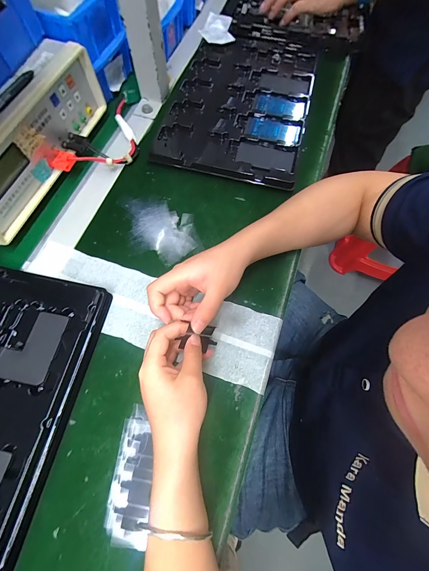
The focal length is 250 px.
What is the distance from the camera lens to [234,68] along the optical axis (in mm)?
456

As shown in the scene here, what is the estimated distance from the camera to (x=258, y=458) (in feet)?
1.51

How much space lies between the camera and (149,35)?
36.0 centimetres

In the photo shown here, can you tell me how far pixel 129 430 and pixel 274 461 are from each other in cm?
30.2

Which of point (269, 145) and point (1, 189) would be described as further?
point (269, 145)

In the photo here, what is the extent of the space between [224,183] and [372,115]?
516 millimetres

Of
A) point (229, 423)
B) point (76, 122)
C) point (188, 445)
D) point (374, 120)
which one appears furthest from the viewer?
point (374, 120)

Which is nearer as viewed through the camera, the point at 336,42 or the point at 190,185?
the point at 190,185

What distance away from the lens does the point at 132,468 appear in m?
0.26

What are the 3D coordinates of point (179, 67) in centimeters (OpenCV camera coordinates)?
(-6.6, -41.5, 48.1)

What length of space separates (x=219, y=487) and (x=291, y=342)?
328mm

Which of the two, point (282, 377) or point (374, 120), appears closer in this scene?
point (282, 377)

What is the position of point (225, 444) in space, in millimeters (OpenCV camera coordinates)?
(12, 171, 265)

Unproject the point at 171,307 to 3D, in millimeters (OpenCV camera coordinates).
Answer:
(-46, 24, 267)

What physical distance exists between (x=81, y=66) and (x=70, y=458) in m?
0.50

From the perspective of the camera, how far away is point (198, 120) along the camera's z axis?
418 millimetres

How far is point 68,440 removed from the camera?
0.877 feet

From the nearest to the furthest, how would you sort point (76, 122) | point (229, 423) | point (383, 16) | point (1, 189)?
point (229, 423) < point (1, 189) < point (76, 122) < point (383, 16)

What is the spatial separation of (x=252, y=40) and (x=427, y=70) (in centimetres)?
36.9

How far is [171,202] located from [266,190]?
0.473 feet

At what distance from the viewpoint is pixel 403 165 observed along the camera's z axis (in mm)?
834

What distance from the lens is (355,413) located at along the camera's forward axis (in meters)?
0.26

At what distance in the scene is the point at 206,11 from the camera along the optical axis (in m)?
0.52
